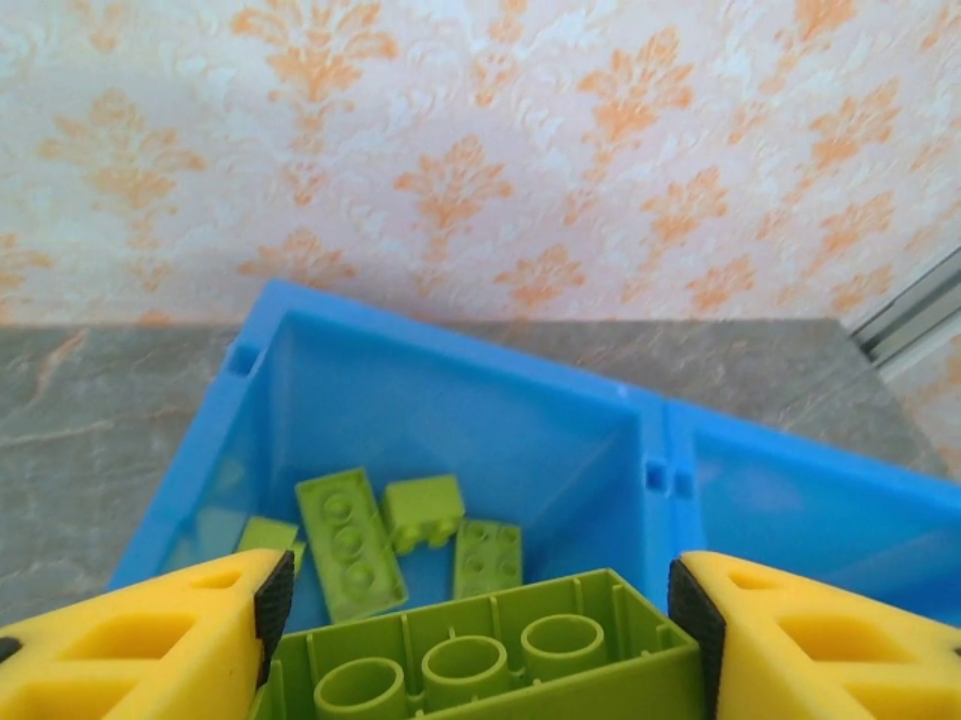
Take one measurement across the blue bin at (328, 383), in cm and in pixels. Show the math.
Real size ≈ 15.4 cm
Edge pixels: (188, 434), (664, 450)
Apparent size = √((664 - 188)² + (450 - 434)²) = 476 px
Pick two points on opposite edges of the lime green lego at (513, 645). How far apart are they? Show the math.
Real size ≈ 5.9 cm
Edge pixels: (280, 645), (697, 645)
Apparent size = 697 - 280 = 417 px
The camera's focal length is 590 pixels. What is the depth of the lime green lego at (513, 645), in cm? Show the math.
Depth = focal length · real size / apparent size = 590 · 5.9 / 417 = 8.3 cm
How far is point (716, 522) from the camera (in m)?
0.262
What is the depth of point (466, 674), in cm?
8.0
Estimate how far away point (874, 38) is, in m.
0.279
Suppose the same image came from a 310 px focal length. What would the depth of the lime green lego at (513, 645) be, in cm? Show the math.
Depth = focal length · real size / apparent size = 310 · 5.9 / 417 = 4.4 cm
